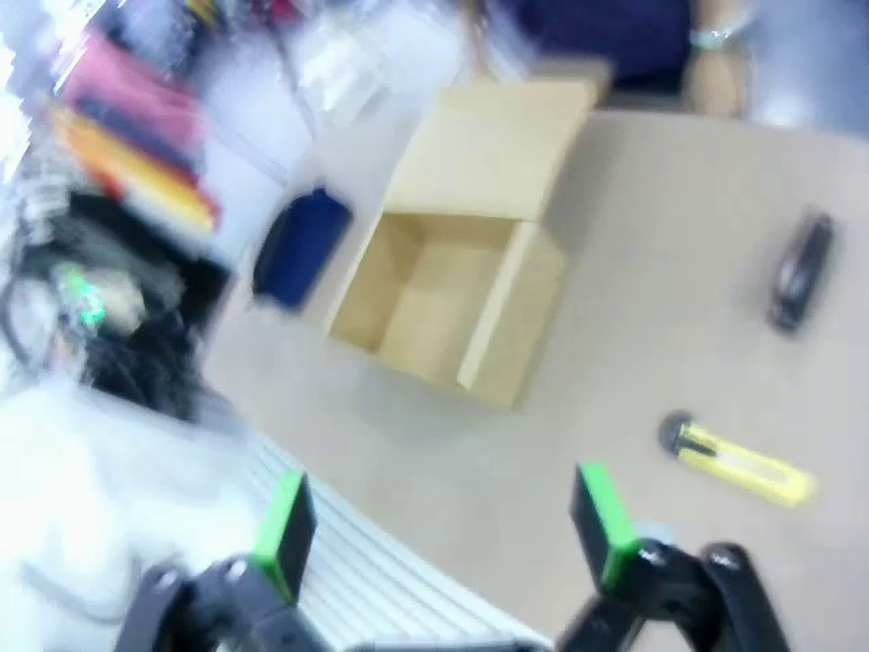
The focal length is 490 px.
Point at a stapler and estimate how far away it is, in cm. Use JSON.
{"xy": [800, 272], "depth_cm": 32.7}
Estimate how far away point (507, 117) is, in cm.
54.7
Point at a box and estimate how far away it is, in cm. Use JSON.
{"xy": [456, 292], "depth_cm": 61.1}
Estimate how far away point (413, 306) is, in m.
0.65
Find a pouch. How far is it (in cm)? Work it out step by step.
Location: (300, 245)
Endpoints: (268, 300), (329, 192)
Span in pixels = sqrt((329 - 268)^2 + (300 - 192)^2) = 124 px
Actual span ≈ 20.4 cm
Distance from the camera = focal length * actual span / span in pixels = 490 * 20.4 / 124 = 80.6 cm
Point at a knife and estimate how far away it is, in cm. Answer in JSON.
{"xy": [742, 462], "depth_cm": 35.1}
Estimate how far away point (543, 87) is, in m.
0.53
